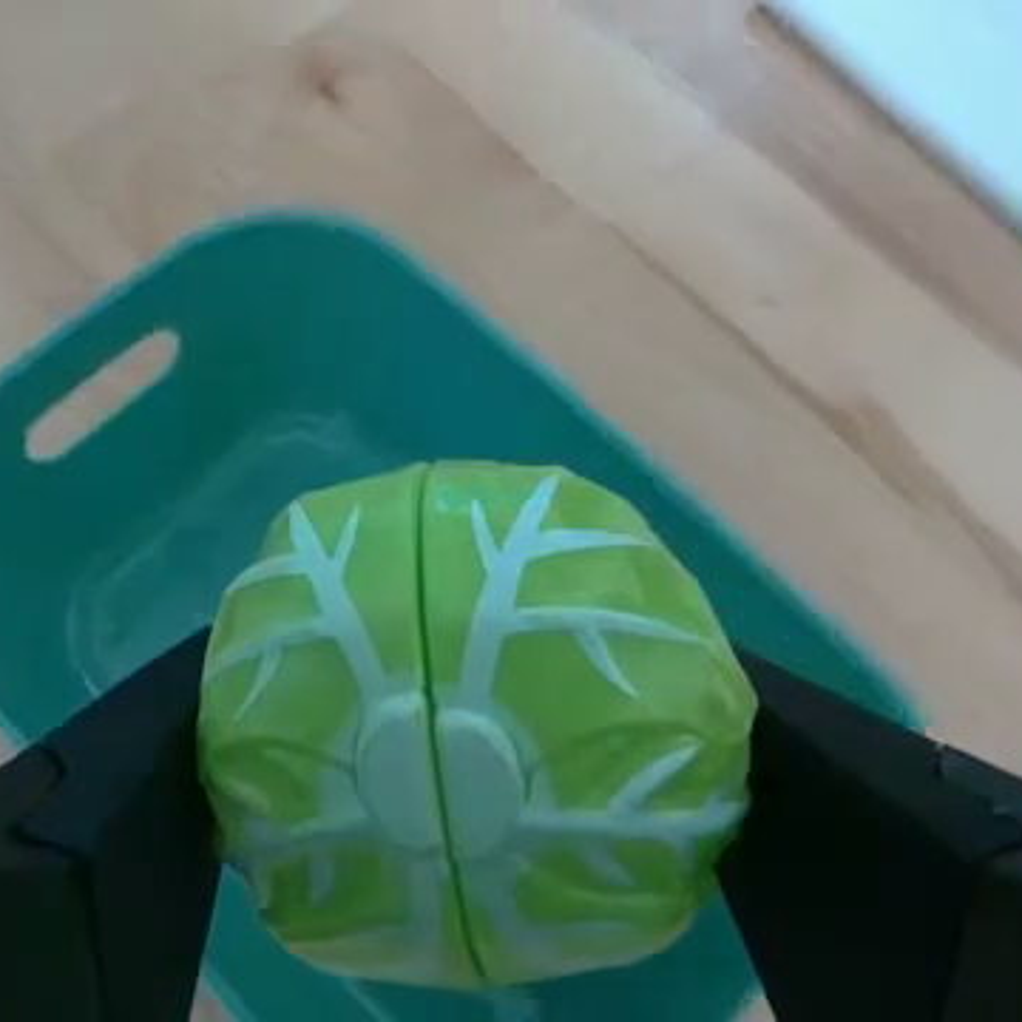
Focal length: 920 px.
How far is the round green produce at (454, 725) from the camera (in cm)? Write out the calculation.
Actual size: about 4.8 cm
Edge pixels: (200, 725), (750, 725)
Size in the image = 750 - 200 = 550 px
Distance = focal length * actual size / size in the image = 920 * 4.8 / 550 = 8.0 cm
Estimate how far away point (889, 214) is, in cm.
23.4
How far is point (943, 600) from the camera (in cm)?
19.9
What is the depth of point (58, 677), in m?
0.183
